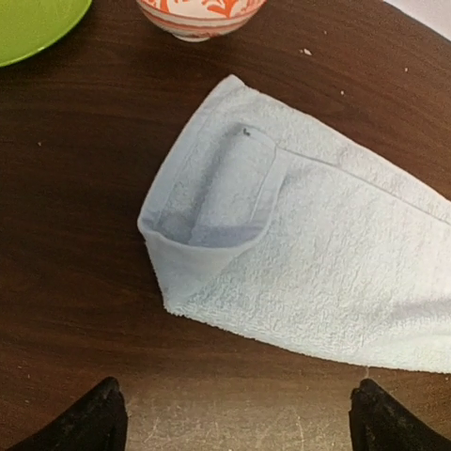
**Ignoring left-right and up-down, how far ahead of the fingers along the approach axis is the cloth at pixel (290, 240) in centimeters?**
Something like 14.4 cm.

**Where does the cloth at pixel (290, 240) sit, left or right, with respect to the gripper?**
Right!

